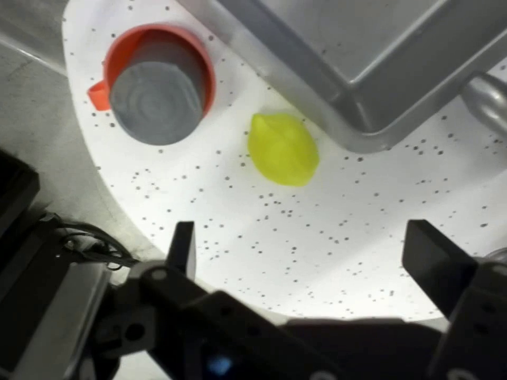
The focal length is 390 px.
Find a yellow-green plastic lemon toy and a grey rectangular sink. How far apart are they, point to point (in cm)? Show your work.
Yellow-green plastic lemon toy: at (283, 150), depth ~ 22.4 cm
Grey rectangular sink: at (279, 60), depth ~ 22.2 cm
Gap across the image ~ 5.2 cm
Depth gap = 22.4 - 22.2 = 0.2 cm
Total distance = sqrt(gap across the image**2 + depth gap**2) = sqrt(5.2**2 + 0.2**2) = 5.2 cm
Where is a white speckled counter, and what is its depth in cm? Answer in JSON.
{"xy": [299, 264], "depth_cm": 31.8}
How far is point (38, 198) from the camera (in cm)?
102.2
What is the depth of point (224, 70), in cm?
23.3
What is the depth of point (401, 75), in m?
0.26
